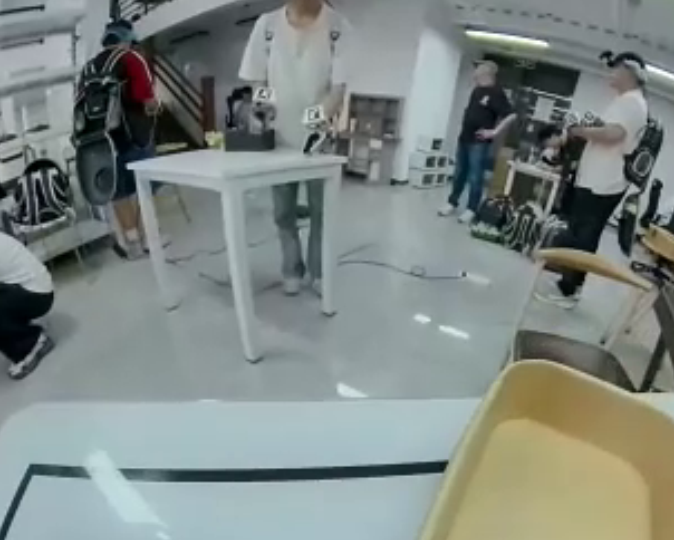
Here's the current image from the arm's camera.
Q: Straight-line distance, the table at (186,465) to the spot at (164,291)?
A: about 75.6 inches
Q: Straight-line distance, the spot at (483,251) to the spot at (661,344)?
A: about 87.6 inches
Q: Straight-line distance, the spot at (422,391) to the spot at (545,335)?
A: about 22.6 inches
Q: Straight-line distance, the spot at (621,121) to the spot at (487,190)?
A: about 87.9 inches
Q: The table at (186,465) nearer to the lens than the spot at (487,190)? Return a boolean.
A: true
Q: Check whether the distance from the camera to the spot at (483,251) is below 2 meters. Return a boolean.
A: false
